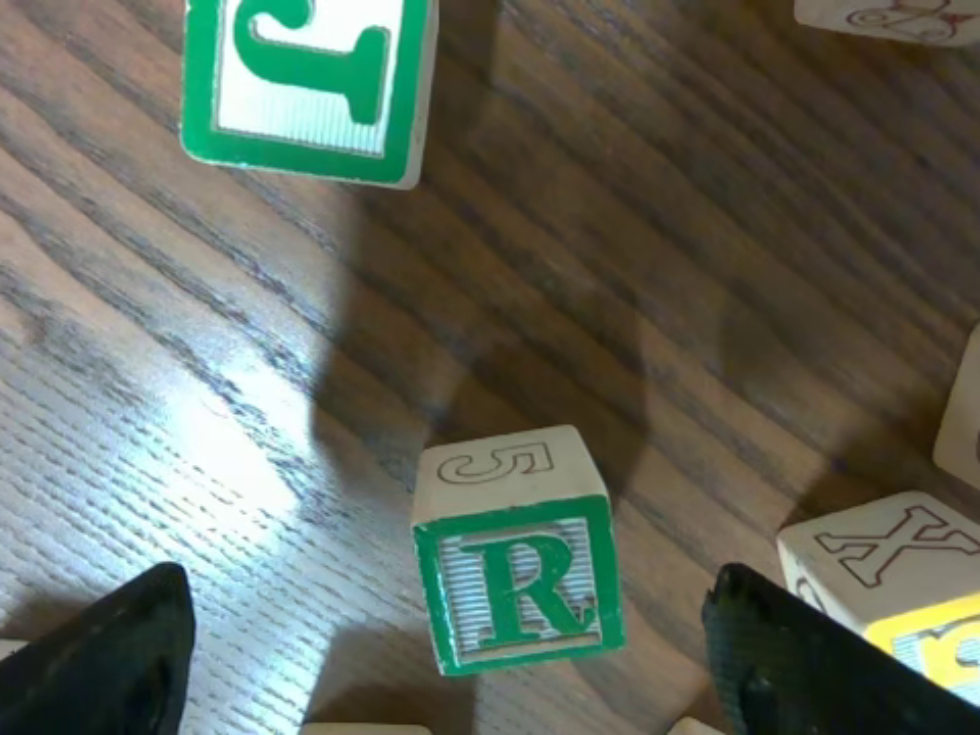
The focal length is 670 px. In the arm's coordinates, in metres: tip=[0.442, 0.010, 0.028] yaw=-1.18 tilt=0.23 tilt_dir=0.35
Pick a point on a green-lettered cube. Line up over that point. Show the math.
Green-lettered cube: at (307, 84)
Spot straight below the gripper: (437, 582)
Error right in the picture ~ -0.016 m
Error up in the picture ~ 0.071 m
Picture right, in the arm's axes = (cos(yaw), sin(yaw)) = (cos(-1.18), sin(-1.18)) = (0.381, -0.925)
Picture up, in the arm's axes = (-sin(yaw), cos(yaw)) = (0.925, 0.381)
Move = error right * picture right + error up * picture up = -0.016 * (0.381, -0.925) + 0.071 * (0.925, 0.381) = (0.060, 0.042) m
Goal = tip + move = (0.442, 0.010) + (0.060, 0.042) = (0.502, 0.052) m
Distance to move = sqrt(0.060**2 + 0.042**2) = 0.073 m
Lined up already (within 0.02 m)? 0.073 >= 0.02, so no
